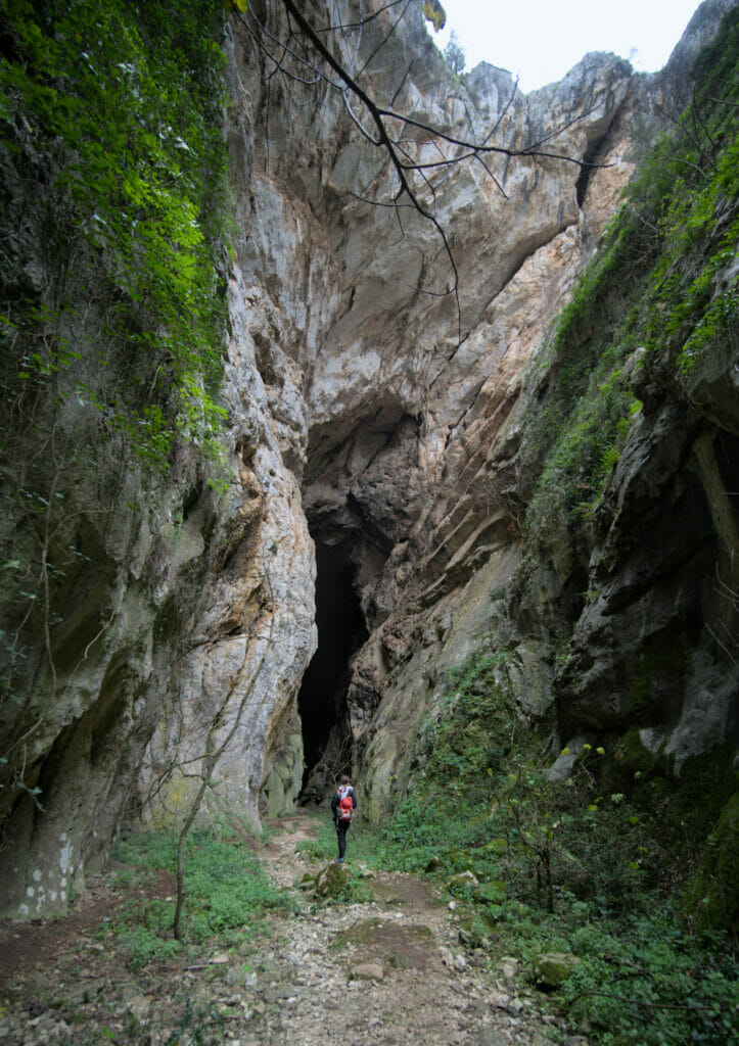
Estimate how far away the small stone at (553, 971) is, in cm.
374.8
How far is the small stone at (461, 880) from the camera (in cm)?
571.1
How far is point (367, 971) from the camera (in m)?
4.160
